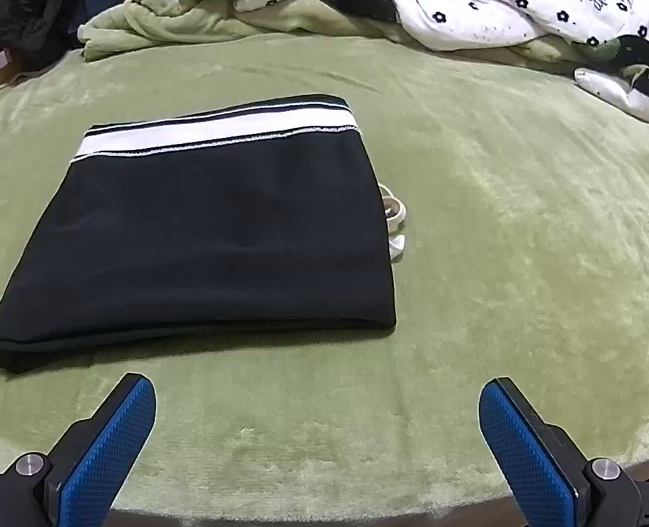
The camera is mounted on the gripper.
1. What is the distance between the camera and the surface at <11, 310> (cm)? Answer in a sentence.
Measured from the camera, the surface at <11, 310> is 24.4 cm away.
2. How far is the surface at <490, 278> from me, looking through this camera (cm)? Answer in a sentence.
The range from the camera to the surface at <490, 278> is 31.9 cm.
3. Where along the depth axis is the surface at <218, 298>, counting from the camera (cm)? Answer in a sentence.
Measured from the camera, the surface at <218, 298> is 26.5 cm away.
4. depth from camera for the surface at <191, 90>
[cm] Answer in a sentence.
The z-distance from the camera to the surface at <191, 90> is 59.1 cm.
